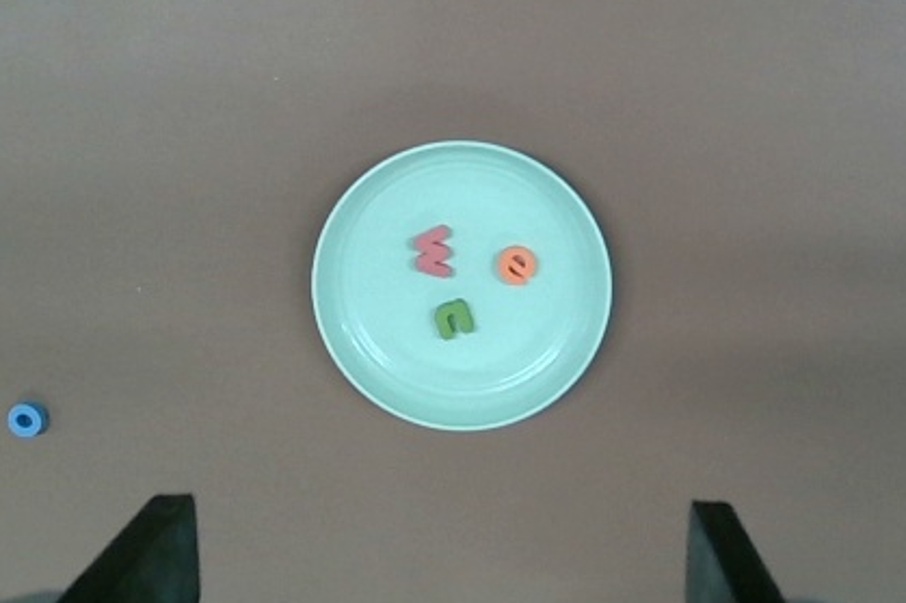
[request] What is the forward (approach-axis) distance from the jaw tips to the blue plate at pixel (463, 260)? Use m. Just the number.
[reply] 0.412
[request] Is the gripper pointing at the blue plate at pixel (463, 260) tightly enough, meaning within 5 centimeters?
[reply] yes
